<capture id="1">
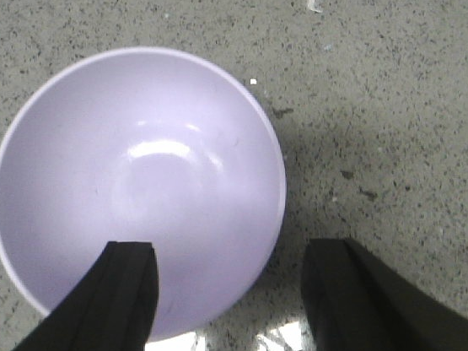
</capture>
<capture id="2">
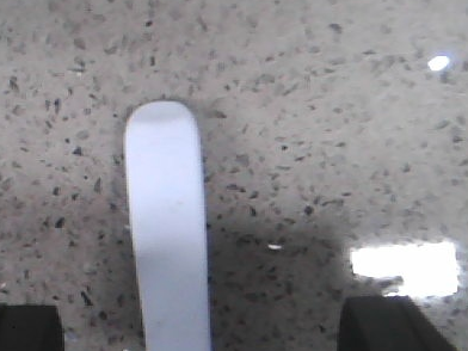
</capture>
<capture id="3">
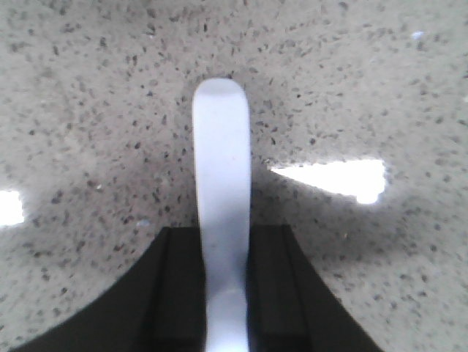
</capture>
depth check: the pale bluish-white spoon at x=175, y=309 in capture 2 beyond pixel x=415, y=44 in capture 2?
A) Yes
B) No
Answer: B) No
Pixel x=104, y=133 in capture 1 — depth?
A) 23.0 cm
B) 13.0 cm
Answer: A) 23.0 cm
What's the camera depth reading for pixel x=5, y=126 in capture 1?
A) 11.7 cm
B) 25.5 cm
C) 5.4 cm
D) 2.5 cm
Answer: B) 25.5 cm
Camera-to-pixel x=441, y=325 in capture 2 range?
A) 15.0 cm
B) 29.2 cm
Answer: A) 15.0 cm
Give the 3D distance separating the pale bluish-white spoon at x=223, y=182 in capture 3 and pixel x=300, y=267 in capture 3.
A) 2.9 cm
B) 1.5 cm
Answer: A) 2.9 cm
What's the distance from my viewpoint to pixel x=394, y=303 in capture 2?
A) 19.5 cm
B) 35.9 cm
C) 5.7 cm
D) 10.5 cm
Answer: D) 10.5 cm
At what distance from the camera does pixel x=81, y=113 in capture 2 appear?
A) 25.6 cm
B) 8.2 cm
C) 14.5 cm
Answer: C) 14.5 cm
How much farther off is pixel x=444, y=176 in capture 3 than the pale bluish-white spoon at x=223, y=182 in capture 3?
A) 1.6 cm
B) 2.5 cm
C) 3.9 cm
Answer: C) 3.9 cm
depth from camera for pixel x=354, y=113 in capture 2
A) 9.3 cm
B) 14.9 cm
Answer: B) 14.9 cm
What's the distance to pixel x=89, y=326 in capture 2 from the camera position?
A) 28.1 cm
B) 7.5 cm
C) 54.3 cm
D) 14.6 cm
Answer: D) 14.6 cm
